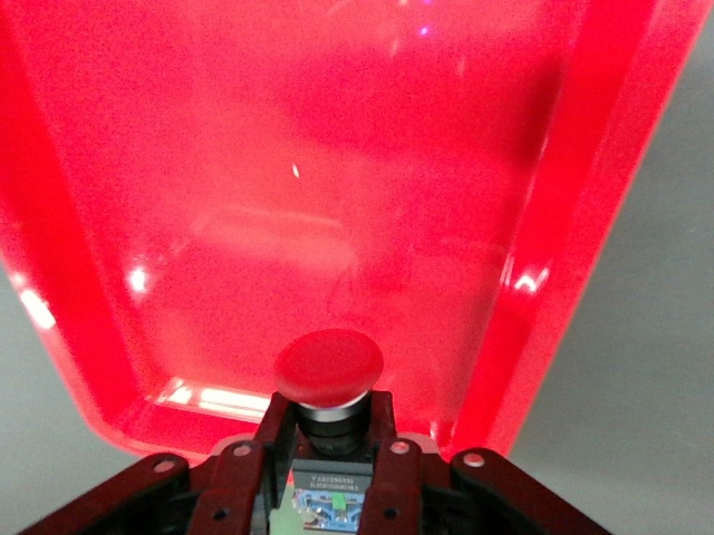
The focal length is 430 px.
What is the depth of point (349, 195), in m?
0.195
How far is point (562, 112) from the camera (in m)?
0.159
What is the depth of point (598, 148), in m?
0.146
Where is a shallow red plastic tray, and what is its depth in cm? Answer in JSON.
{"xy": [239, 177], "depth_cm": 19.8}
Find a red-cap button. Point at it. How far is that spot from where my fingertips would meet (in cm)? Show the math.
Where the fingertips would meet: pixel (333, 435), depth ~ 16.4 cm
Red-cap button: pixel (328, 367), depth ~ 14.5 cm
Forward = object depth - fingertip depth = 14.5 - 16.4 = -1.9 cm
Right of the fingertips ~ 0.0 cm
Down from the fingertips ~ -3.0 cm
Straight-line distance = sqrt(forward**2 + right**2 + down**2) = sqrt((-1.9)**2 + 0.0**2 + (-3.0)**2) = 3.6 cm
